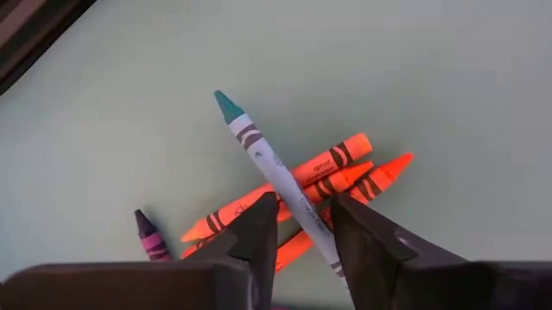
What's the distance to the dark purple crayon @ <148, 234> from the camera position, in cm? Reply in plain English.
Depth: 12.8cm.

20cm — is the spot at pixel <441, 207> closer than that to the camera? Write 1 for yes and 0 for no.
1

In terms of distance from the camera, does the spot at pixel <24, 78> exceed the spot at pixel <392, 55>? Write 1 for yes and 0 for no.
1

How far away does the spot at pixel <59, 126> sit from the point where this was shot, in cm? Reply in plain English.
It's about 13.1cm away.

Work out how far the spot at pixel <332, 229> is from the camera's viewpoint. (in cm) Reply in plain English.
Its depth is about 11.0cm.

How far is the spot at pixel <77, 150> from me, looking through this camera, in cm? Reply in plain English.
About 13.1cm.

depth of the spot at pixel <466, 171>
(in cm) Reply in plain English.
Somewhere near 10.6cm.

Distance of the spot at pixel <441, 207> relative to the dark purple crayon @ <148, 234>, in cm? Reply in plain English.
approx 12.6cm

